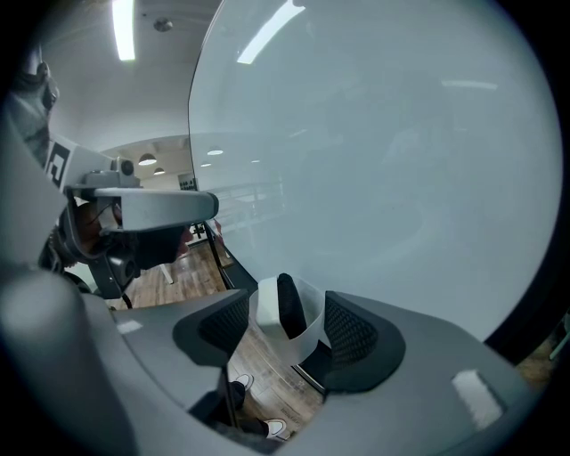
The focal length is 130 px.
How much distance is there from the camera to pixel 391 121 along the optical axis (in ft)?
0.198

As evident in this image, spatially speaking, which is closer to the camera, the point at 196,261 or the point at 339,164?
the point at 339,164

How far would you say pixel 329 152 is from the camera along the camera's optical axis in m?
0.104

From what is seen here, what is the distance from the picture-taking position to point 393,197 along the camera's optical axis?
0.077 m

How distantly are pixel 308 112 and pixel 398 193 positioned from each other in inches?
4.17

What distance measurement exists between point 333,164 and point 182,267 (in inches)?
102.46

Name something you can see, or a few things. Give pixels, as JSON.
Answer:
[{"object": "white eraser", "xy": [270, 308]}]

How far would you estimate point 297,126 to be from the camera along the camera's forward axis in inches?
4.71

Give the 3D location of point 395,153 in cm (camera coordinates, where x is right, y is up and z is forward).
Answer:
(7.1, 4.8, 6.7)

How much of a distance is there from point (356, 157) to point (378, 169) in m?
0.019

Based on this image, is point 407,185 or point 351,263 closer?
point 407,185

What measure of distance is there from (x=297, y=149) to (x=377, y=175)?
84 millimetres

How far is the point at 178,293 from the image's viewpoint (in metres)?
1.376

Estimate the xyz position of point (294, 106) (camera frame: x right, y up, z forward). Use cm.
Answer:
(0.8, 12.5, 11.2)

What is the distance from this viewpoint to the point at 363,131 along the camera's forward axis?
77 mm

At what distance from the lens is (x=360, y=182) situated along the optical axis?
0.304 ft

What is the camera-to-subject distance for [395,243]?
8.3 cm

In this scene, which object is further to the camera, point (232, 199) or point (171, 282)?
point (171, 282)
